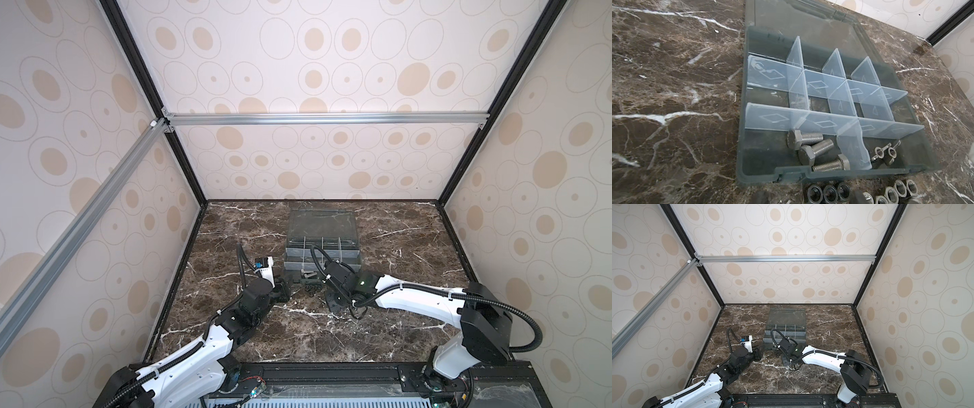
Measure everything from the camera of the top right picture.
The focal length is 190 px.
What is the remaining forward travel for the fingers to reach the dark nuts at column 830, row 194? 100mm
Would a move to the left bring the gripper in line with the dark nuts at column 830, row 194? no
